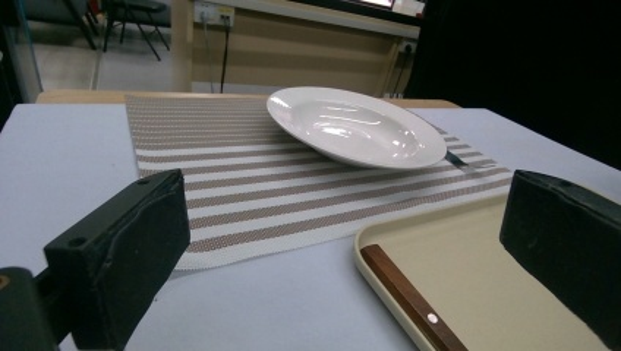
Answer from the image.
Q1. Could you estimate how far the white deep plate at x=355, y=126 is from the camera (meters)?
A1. 0.427 meters.

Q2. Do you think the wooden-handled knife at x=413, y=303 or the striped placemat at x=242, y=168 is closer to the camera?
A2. The wooden-handled knife.

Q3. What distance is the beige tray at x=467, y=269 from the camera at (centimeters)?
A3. 24.0 centimeters.

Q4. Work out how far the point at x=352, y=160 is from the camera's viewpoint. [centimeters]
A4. 28.9 centimeters.

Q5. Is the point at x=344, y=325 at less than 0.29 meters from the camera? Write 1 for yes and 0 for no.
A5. 1

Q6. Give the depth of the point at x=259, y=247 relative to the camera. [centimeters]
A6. 21.8 centimeters.

